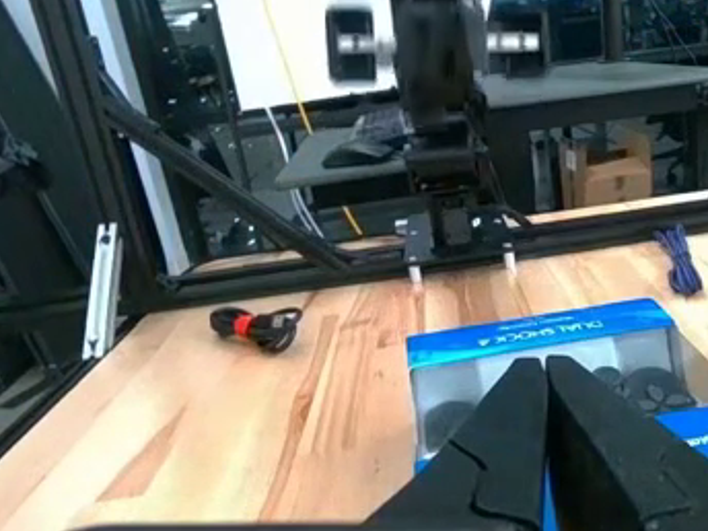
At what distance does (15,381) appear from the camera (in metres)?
2.879

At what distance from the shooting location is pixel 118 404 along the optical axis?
1.928ft

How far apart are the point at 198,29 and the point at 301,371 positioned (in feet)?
10.497

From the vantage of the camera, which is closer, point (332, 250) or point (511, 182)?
point (332, 250)

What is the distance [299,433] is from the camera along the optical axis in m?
0.484

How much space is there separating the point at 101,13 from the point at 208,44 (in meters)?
0.466

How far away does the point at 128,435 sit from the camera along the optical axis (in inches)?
21.01

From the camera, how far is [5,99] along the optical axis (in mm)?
2922

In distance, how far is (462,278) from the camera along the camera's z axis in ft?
2.343

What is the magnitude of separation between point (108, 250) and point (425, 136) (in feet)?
1.158

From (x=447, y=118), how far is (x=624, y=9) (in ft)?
3.515

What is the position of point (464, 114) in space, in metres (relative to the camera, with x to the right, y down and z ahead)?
(0.116, -0.158, 0.689)

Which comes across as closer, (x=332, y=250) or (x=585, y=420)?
(x=585, y=420)

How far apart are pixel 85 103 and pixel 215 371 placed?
0.317 metres

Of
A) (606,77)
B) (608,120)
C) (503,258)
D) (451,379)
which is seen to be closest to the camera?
(451,379)

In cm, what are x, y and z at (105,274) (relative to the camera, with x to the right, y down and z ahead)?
(-24.9, 1.0, 75.0)

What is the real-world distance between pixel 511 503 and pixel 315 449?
41.4 centimetres

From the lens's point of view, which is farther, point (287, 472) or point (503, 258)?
point (503, 258)

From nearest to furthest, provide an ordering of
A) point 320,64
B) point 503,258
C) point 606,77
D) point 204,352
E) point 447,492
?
point 447,492 → point 204,352 → point 503,258 → point 606,77 → point 320,64

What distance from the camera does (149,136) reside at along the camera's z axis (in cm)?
73.4

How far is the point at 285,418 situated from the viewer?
507mm

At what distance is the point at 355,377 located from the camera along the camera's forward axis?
549 mm

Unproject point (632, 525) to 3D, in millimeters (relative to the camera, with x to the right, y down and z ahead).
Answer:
(25, 24, 57)
